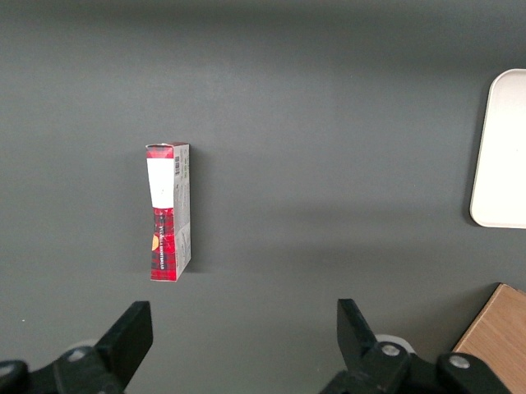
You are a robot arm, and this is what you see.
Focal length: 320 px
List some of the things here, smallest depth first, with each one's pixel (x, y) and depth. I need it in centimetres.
red and white box: [168, 164], 43.3 cm
brown wooden block: [497, 336], 54.4 cm
white tray: [499, 196], 54.5 cm

